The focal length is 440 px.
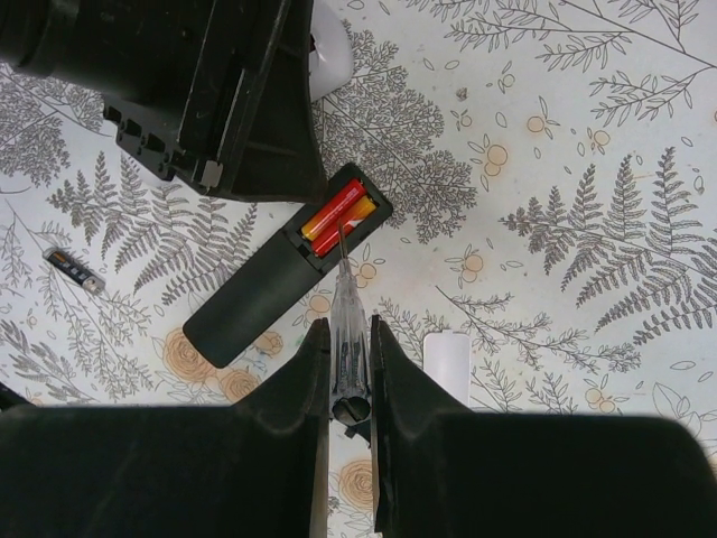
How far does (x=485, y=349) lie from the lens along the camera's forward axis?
0.259 meters

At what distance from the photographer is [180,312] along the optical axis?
0.287 m

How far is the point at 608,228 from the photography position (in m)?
0.233

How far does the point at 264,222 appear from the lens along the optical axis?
0.866ft

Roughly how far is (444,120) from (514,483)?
229mm

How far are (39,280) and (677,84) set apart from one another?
39.8 cm

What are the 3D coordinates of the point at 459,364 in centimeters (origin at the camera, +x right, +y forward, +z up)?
(6.0, 26.0, -5.4)

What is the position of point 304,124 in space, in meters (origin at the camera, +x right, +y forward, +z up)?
(-0.025, 0.201, 0.068)

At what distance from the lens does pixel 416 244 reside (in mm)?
252

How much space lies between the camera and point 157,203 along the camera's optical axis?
0.896 ft

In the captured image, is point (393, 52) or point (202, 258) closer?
point (393, 52)

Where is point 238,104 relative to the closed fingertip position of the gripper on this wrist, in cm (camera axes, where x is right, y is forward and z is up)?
(-4.1, 0.6, 7.9)

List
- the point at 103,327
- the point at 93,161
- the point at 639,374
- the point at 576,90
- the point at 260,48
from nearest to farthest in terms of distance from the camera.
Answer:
the point at 260,48, the point at 576,90, the point at 639,374, the point at 93,161, the point at 103,327

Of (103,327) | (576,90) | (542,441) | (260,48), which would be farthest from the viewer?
(103,327)

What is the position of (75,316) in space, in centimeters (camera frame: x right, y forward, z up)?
(-19.6, 30.2, -3.0)

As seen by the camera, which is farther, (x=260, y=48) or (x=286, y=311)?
(x=286, y=311)

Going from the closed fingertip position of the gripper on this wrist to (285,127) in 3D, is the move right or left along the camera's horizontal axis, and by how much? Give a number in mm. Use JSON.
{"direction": "left", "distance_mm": 31}

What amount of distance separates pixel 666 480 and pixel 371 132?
9.11 inches

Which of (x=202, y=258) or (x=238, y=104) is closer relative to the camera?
(x=238, y=104)

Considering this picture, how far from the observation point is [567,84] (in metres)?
0.221

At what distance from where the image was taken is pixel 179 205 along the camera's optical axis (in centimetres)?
27.1

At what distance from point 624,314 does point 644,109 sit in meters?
0.107

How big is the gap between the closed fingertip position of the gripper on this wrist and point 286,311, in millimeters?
123

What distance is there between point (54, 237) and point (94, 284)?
0.144ft

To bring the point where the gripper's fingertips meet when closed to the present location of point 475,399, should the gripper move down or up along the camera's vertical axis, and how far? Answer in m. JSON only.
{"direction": "down", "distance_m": 0.057}

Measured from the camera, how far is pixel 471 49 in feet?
0.738

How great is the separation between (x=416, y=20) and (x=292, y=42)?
3.56 inches
